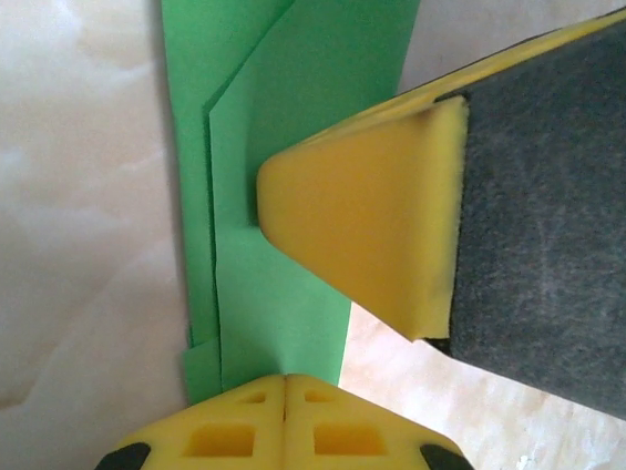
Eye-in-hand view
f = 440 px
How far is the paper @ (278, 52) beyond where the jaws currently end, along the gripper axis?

2.2 centimeters

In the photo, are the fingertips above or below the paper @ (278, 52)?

below

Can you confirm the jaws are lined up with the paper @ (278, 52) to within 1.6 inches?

no

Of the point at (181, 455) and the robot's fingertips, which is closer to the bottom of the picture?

the point at (181, 455)

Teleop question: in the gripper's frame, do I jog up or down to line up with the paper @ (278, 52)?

up

